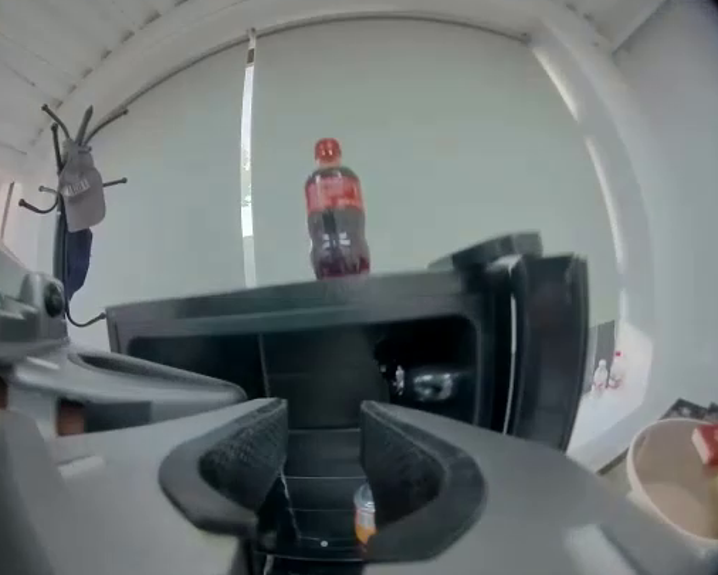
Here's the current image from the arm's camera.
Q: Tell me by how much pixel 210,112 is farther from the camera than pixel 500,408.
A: 55.0 cm.
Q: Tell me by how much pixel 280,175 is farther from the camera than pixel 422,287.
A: 55.4 cm.
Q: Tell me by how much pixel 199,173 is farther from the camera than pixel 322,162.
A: 47.9 cm.
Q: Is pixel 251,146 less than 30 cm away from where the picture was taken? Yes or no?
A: No.
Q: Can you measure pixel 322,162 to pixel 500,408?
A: 28.3 cm.
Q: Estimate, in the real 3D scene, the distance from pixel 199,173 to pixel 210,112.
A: 34.6 cm.
